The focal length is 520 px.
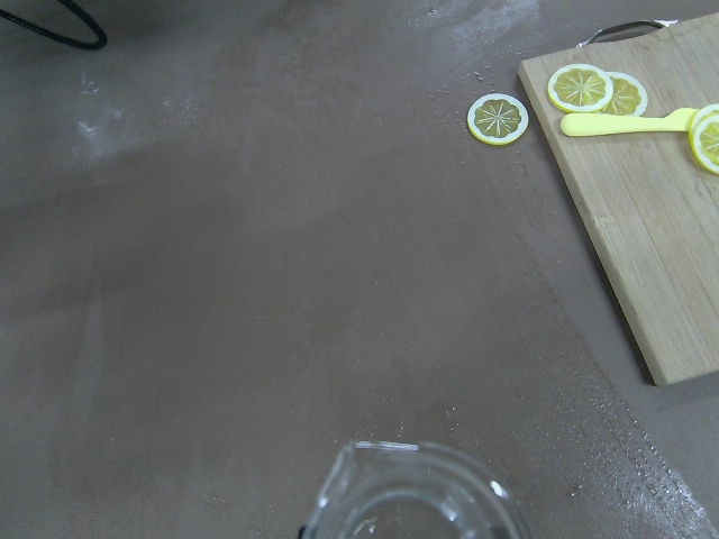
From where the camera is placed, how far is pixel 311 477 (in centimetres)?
41.3

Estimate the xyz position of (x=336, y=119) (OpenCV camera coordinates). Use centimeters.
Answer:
(-2.5, -15.0, 52.5)

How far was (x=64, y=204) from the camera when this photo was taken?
0.508 m

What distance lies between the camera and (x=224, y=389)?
440 mm

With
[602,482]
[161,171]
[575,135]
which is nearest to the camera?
[602,482]

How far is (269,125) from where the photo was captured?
527mm

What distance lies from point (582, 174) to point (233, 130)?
34.0cm

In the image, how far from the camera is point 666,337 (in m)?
0.419

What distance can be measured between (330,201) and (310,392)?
17.8 centimetres

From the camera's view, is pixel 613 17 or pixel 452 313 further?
pixel 613 17

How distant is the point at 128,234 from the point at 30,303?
0.106 metres

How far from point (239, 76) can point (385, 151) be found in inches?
7.10

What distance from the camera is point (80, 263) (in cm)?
48.6

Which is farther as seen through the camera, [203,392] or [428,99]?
[428,99]

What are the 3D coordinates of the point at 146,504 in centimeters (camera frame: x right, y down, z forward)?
(-17.0, 18.9, 41.2)

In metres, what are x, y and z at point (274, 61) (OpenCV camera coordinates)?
(-0.092, -0.221, 0.555)

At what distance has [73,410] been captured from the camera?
1.446 ft

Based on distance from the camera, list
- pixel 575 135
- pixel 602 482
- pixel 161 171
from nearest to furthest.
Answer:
pixel 602 482 < pixel 575 135 < pixel 161 171

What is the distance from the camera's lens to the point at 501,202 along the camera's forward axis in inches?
19.09

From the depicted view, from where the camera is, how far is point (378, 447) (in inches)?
16.44

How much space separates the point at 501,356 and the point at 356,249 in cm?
15.8

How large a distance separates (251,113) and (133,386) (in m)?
0.287
